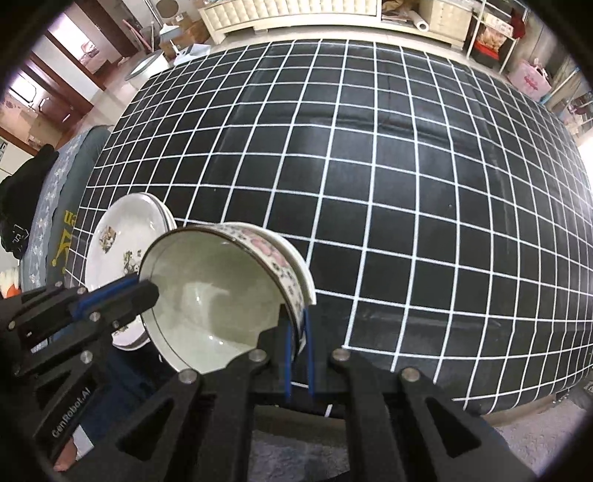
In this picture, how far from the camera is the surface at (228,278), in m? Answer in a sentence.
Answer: In camera coordinates, the surface at (228,278) has a depth of 0.14 meters.
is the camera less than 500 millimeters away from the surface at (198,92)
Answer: yes
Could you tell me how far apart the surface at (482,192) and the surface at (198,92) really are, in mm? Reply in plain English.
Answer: Straight-line distance, the surface at (482,192) to the surface at (198,92): 470 millimeters.
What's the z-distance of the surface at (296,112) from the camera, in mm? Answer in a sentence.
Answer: The surface at (296,112) sits 257 millimeters from the camera.
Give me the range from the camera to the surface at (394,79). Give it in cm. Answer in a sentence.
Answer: The camera is separated from the surface at (394,79) by 25 centimeters.
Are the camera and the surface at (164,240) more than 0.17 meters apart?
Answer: no
